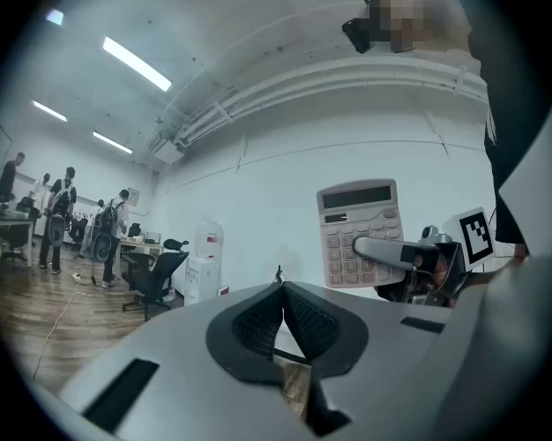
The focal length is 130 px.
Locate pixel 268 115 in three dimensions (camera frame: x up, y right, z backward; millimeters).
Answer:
(1680, -127, -1812)

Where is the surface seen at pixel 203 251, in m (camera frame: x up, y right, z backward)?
(-0.364, -0.843, -1.417)

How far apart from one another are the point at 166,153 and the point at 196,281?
9.915 ft

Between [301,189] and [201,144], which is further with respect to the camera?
[201,144]

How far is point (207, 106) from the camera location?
169.3cm

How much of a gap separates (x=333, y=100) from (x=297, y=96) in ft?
2.03

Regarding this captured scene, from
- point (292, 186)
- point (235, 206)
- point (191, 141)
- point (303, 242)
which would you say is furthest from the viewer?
point (191, 141)

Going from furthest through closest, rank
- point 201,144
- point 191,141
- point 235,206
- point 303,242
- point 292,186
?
point 201,144 → point 191,141 → point 235,206 → point 292,186 → point 303,242

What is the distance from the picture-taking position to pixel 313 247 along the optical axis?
3.627ft

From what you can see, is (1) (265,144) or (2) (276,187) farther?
(1) (265,144)

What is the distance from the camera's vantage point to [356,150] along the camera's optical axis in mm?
1104

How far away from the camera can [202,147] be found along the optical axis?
2545 mm

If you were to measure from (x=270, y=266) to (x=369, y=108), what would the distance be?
217.1 centimetres

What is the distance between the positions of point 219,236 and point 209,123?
70.56 inches

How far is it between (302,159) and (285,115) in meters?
0.92

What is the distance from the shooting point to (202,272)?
128.9 centimetres

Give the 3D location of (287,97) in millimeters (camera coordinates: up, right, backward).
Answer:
(1415, 131, -1198)

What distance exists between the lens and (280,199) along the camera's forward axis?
53.42 inches

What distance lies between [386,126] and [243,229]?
1.97m

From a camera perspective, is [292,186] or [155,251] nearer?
[292,186]

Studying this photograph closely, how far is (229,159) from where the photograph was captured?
75.97 inches

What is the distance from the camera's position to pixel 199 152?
2.54 m

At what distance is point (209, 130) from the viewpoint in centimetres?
180.0
